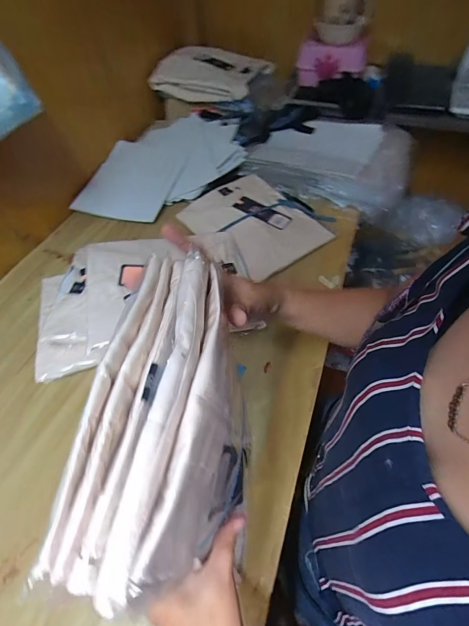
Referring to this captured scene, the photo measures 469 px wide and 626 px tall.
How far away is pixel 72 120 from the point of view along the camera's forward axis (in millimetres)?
929

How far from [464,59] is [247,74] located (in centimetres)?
52.8

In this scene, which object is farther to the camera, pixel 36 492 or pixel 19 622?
pixel 36 492

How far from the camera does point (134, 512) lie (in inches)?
6.32

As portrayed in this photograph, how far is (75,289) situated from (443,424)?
0.521 m

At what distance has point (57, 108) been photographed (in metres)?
0.867

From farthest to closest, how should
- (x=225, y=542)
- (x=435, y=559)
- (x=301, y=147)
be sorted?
(x=301, y=147) → (x=225, y=542) → (x=435, y=559)

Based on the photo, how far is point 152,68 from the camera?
2.881 ft

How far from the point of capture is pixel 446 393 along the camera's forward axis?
20.5cm

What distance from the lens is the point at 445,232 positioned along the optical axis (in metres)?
0.874

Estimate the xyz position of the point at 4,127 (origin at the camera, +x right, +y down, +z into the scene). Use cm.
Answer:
(-29.7, -23.9, 42.4)

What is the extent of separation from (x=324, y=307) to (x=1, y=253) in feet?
1.941

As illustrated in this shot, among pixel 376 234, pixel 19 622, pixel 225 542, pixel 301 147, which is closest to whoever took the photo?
pixel 225 542

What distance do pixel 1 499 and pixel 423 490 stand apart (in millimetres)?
461

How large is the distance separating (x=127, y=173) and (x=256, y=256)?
1.501 ft

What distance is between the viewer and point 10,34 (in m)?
0.609

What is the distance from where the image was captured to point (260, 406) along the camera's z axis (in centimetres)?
45.2

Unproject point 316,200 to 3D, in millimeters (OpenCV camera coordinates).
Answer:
(178, -244, 712)

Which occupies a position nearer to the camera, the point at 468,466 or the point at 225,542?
the point at 468,466

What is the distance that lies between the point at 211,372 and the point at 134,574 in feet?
0.343

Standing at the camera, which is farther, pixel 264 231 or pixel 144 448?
pixel 264 231

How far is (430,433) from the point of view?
0.203 m

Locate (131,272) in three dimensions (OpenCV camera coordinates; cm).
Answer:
(-16.2, -6.4, 52.0)
